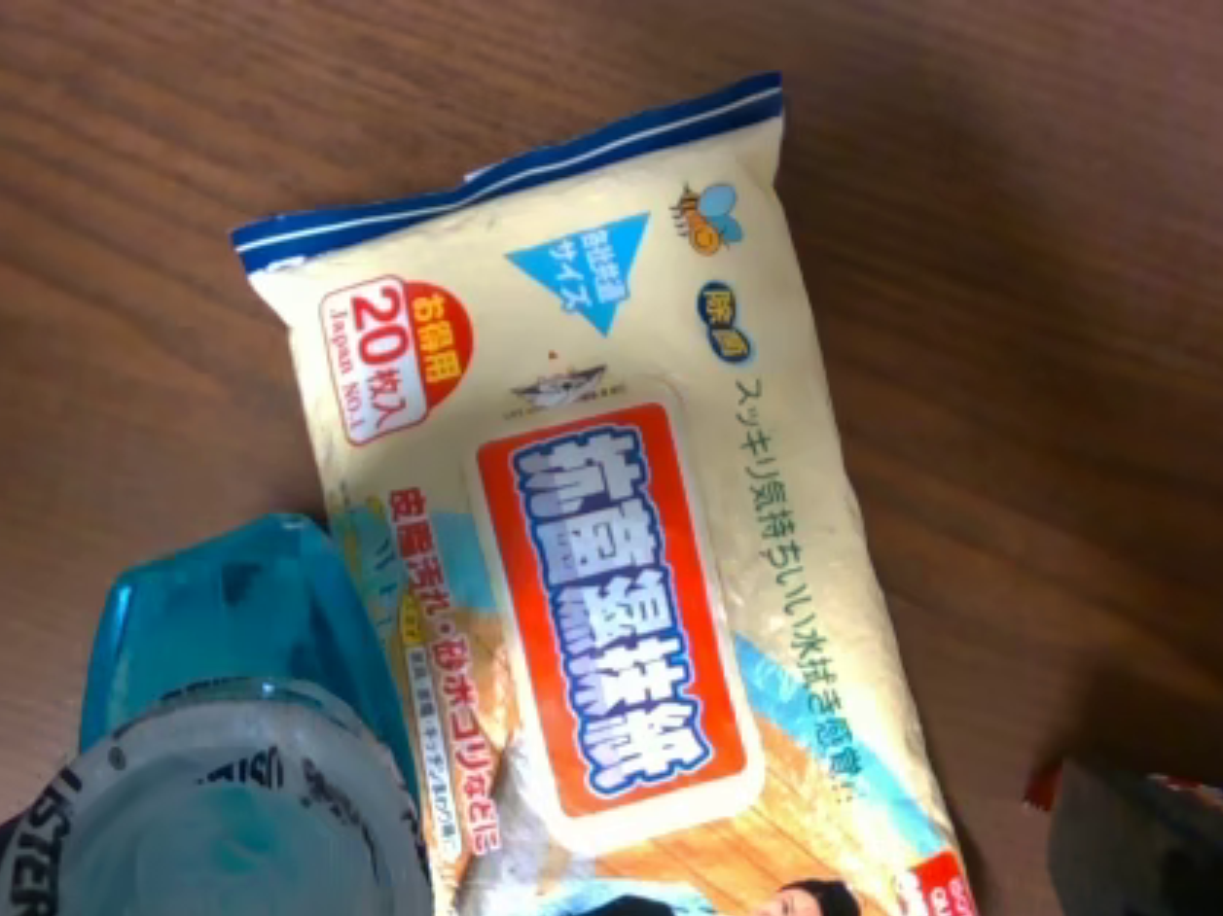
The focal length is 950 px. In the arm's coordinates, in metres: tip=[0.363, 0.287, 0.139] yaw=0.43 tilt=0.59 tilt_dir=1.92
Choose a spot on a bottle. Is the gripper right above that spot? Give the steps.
Bottle: at (234, 832)
Where the gripper would land: (514, 762)
Error right in the picture ≈ -0.024 m
Error up in the picture ≈ 0.007 m, after correcting for the viewing angle (in raw pixels, the point is below the landing spot)
Picture right, in the arm's axes = (cos(yaw), sin(yaw)) = (cos(0.43), sin(0.43)) = (0.909, 0.417)
Picture up, in the arm's axes = (-sin(yaw), cos(yaw)) = (-0.417, 0.909)
Move = error right × picture right + error up × picture up = -0.024 × (0.909, 0.417) + 0.007 × (-0.417, 0.909) = (-0.025, -0.004) m
New position = tip + move = (0.363, 0.287) + (-0.025, -0.004) = (0.338, 0.283) m
Distance to move = √((-0.025)² + (-0.004)²) = 0.025 m
Lined up (within 0.02 m)? 0.025 ≥ 0.02, so no
